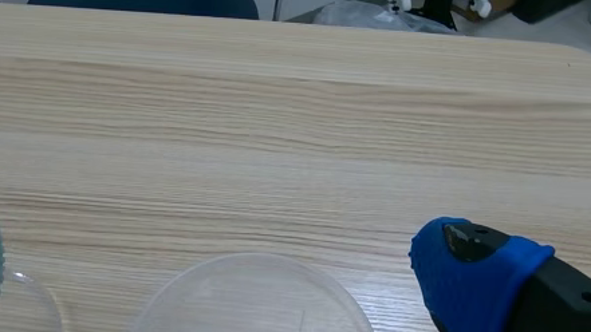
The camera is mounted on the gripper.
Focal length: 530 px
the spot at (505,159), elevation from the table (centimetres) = 0.0
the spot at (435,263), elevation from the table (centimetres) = 14.9
